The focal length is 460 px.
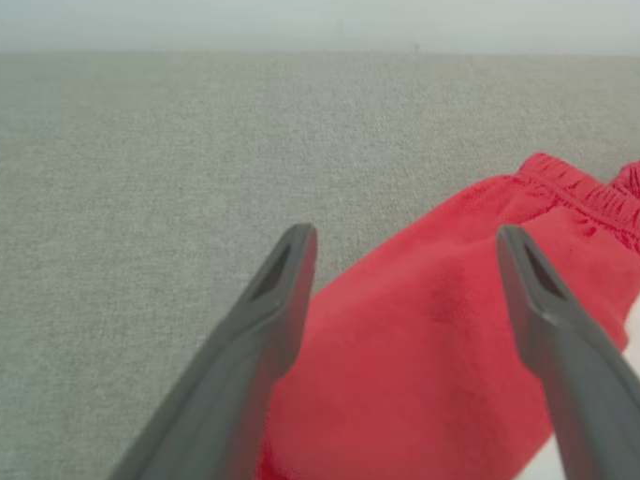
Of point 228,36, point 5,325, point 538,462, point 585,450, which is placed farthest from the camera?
point 228,36

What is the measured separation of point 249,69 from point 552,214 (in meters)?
0.236

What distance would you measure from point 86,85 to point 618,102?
1.207ft

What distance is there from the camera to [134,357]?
192 mm

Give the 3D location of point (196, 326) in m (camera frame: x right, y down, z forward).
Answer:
(-0.050, 0.036, 0.198)

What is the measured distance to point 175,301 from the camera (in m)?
0.205

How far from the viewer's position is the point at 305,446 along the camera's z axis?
11.4cm

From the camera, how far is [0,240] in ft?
0.745

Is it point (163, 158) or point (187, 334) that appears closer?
point (187, 334)

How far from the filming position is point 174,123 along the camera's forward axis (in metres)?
0.277

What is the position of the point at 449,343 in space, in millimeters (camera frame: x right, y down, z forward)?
(35, 28, 120)

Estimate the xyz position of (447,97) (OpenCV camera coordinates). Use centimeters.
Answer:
(8.8, -10.0, 30.0)

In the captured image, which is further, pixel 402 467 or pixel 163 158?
pixel 163 158

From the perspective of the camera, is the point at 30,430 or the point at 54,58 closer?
the point at 30,430

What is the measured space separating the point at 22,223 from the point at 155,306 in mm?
85

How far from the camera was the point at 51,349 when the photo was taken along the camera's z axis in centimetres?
19.5

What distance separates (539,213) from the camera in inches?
6.73

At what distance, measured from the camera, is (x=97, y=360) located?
0.628 feet

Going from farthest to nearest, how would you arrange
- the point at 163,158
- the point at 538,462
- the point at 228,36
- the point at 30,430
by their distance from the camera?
the point at 228,36
the point at 163,158
the point at 30,430
the point at 538,462

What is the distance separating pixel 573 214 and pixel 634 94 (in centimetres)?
22.5

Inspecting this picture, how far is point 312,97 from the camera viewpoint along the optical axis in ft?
0.970

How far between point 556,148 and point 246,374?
26.2cm

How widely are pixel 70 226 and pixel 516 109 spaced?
0.274 meters
